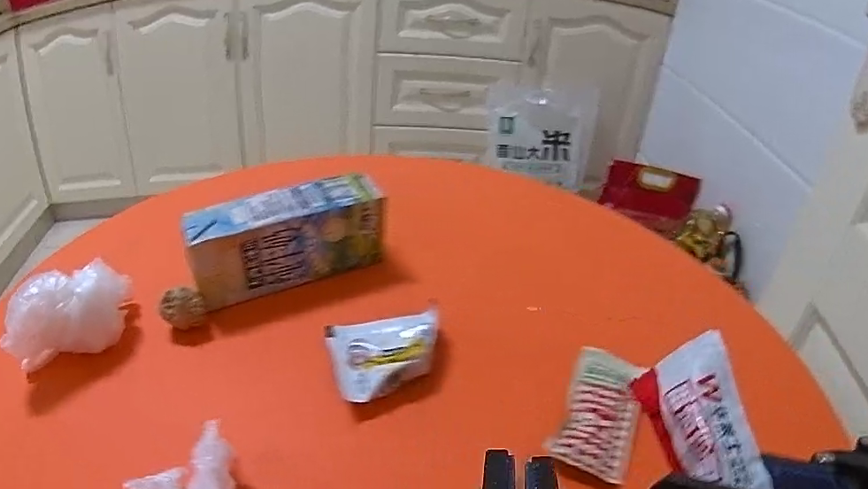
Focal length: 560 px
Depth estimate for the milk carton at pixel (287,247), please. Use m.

0.32 meters or so.

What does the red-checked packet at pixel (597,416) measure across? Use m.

0.04 meters, roughly.

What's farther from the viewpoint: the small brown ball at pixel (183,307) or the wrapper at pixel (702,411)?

The small brown ball, by depth.

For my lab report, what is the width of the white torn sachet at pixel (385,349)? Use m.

I'd estimate 0.06 meters.

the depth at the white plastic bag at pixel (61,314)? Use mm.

238 millimeters or so.

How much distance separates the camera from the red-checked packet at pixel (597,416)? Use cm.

It's about 29 centimeters away.

